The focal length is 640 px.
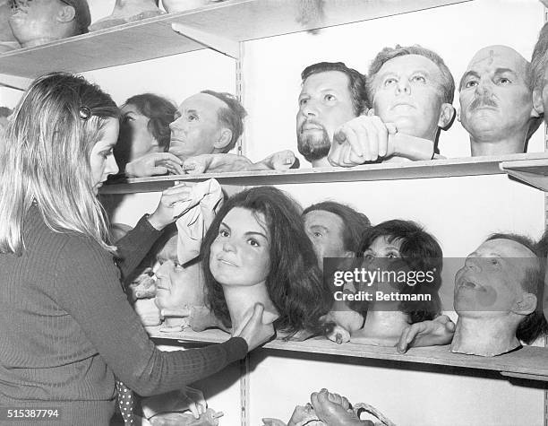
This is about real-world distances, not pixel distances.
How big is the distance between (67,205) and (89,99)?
22cm

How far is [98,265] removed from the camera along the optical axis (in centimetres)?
111

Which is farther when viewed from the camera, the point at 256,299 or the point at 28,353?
the point at 256,299

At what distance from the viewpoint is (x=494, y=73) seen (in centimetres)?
144

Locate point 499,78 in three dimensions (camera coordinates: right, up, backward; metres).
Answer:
(0.50, 0.30, -1.43)

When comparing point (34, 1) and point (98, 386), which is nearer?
point (98, 386)

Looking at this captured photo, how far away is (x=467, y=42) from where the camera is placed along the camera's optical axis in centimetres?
163

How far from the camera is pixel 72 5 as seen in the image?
7.00 ft

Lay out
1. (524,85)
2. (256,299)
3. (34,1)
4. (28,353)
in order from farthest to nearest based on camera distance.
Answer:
(34,1) → (256,299) → (524,85) → (28,353)

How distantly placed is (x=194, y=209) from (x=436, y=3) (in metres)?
0.83

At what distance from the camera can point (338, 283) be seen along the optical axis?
64.9 inches

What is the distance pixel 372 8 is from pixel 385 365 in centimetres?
96

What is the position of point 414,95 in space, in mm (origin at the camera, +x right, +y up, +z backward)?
(336, 281, -1533)

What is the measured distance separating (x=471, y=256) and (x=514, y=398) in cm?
39

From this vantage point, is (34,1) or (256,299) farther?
(34,1)

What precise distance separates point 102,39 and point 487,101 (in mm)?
1176

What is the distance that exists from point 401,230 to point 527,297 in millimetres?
334

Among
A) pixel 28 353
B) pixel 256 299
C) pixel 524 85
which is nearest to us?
pixel 28 353

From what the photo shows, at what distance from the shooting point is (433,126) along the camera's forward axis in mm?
1555

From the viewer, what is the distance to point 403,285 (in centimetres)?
155

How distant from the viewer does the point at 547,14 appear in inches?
60.2

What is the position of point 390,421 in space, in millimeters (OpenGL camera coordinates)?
(302, -539, -1655)

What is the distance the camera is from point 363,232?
5.42 ft
